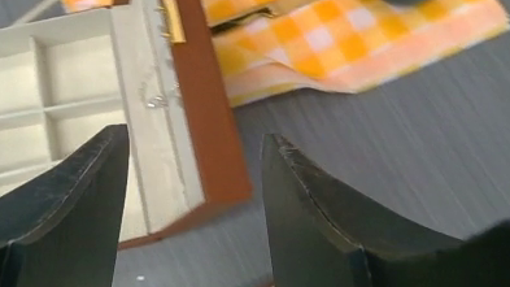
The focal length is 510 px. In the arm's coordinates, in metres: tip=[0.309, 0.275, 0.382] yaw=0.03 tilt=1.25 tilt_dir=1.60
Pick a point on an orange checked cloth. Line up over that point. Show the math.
Orange checked cloth: at (345, 43)
Going straight down, the gripper lands at: (193, 214)
Gap right in the picture: about 0.161 m
Gap up in the picture: about 0.199 m
Picture right, in the arm's axes = (cos(yaw), sin(yaw)) = (cos(0.03), sin(0.03)) = (1.000, 0.030)
Picture up, in the arm's axes = (-sin(yaw), cos(yaw)) = (-0.030, 1.000)
Move = gap right * picture right + gap up * picture up = 0.161 * (1.000, 0.030) + 0.199 * (-0.030, 1.000) = (0.155, 0.204) m
Goal = tip + move = (0.309, 0.275) + (0.155, 0.204) = (0.464, 0.479) m
Length of the move = sqrt(0.155^2 + 0.204^2) = 0.256 m
Lined up before the move (within 0.02 m)? 0.256 >= 0.02, so no
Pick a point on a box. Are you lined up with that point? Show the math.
Box: at (31, 88)
Going straight down, the gripper lands at: (193, 214)
Gap right in the picture: about -0.172 m
Gap up in the picture: about 0.148 m
Picture right, in the arm's axes = (cos(yaw), sin(yaw)) = (cos(0.03), sin(0.03)) = (1.000, 0.030)
Picture up, in the arm's axes = (-sin(yaw), cos(yaw)) = (-0.030, 1.000)
Move = gap right * picture right + gap up * picture up = -0.172 * (1.000, 0.030) + 0.148 * (-0.030, 1.000) = (-0.176, 0.143) m
Goal = tip + move = (0.309, 0.275) + (-0.176, 0.143) = (0.133, 0.418) m
Length of the move = sqrt((-0.176)^2 + 0.143^2) = 0.227 m
Lined up (within 0.02 m)? 0.227 >= 0.02, so no
